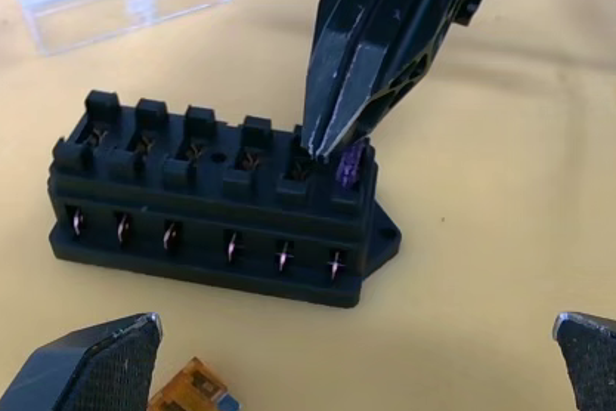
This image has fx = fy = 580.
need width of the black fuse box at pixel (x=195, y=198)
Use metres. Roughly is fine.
0.05 m
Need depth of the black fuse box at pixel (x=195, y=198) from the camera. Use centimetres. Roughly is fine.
16 cm
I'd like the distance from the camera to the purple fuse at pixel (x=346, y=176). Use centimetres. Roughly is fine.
16 cm
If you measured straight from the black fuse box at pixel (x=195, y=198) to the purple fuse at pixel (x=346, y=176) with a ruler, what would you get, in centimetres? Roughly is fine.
4 cm
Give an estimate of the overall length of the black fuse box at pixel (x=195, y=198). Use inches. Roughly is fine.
4 in
